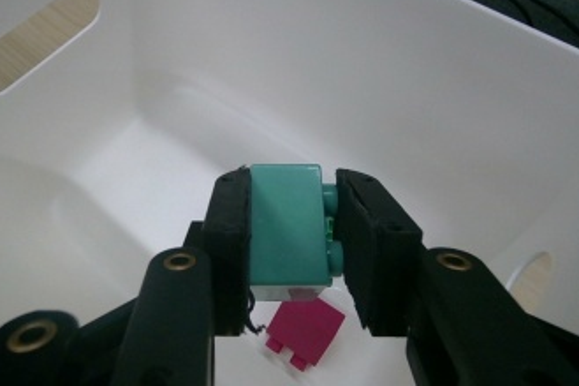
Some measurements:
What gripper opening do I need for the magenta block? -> 1.3 inches
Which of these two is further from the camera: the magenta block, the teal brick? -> the magenta block
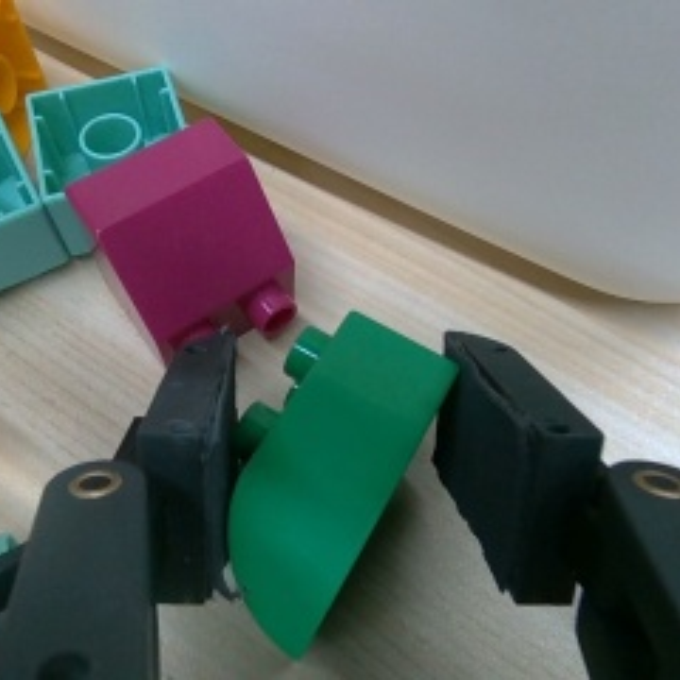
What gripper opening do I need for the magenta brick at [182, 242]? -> 1.2 inches
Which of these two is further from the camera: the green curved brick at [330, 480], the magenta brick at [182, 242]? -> the magenta brick
